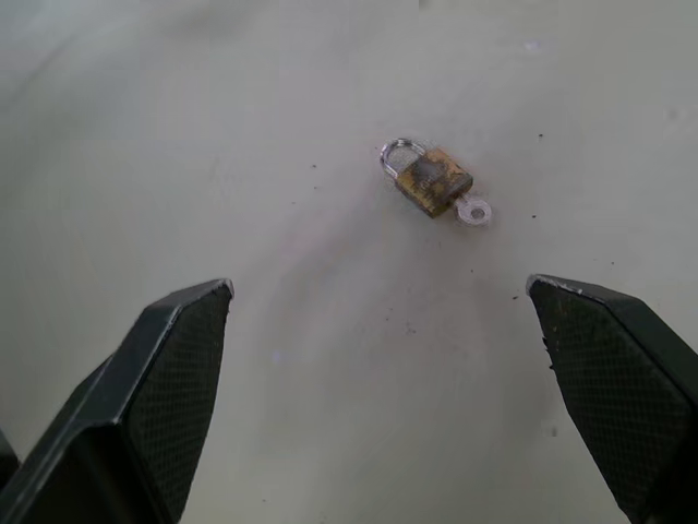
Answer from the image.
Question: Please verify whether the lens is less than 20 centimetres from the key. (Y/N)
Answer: Y

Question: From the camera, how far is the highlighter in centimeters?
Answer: not in frame

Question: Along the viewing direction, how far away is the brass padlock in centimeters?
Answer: approx. 16.6 centimetres

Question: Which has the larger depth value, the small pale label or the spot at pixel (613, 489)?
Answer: not visible

